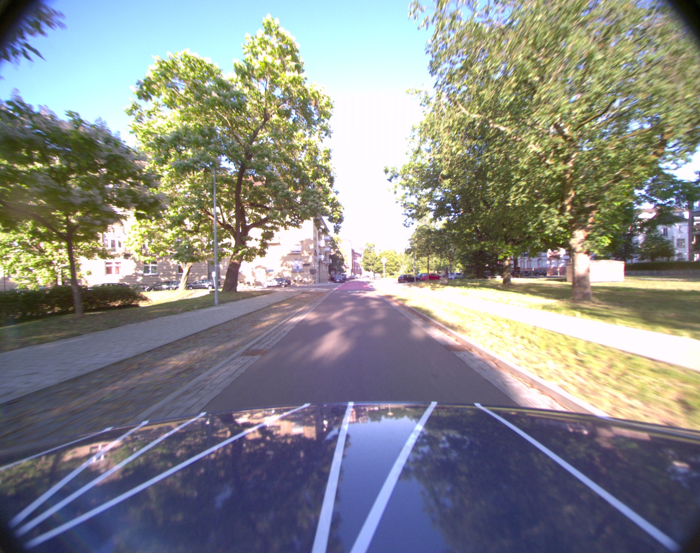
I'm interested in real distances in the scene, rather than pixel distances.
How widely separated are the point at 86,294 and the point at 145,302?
2345mm

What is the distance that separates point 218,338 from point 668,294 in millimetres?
17436

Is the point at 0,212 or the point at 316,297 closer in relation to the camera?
the point at 0,212

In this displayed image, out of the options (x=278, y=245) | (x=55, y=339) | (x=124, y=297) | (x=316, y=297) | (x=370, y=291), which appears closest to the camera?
(x=55, y=339)

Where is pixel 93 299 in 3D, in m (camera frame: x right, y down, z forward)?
(-10.06, 0.80, 9.56)

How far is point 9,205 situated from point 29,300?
298 cm

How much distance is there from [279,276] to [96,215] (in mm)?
37573

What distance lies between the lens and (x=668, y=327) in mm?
5484

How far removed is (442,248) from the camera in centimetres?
2780

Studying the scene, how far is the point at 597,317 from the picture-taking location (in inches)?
271

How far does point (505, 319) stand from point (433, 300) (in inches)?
217

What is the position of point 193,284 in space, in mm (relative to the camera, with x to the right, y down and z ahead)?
(-23464, 754, 36513)

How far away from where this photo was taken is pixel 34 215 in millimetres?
6866

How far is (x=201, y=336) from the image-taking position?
711cm

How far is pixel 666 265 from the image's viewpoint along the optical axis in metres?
36.2

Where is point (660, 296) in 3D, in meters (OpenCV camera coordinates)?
(13.01, 0.73, 10.35)

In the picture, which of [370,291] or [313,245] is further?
[313,245]

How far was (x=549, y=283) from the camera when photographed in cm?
2009

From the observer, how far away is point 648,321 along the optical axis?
607 cm

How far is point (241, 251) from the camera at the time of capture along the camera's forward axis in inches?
711

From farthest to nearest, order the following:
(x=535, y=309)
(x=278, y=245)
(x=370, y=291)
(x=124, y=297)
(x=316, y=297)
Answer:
1. (x=278, y=245)
2. (x=370, y=291)
3. (x=316, y=297)
4. (x=124, y=297)
5. (x=535, y=309)

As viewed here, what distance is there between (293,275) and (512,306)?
125 feet

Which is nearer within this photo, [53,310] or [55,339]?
[55,339]
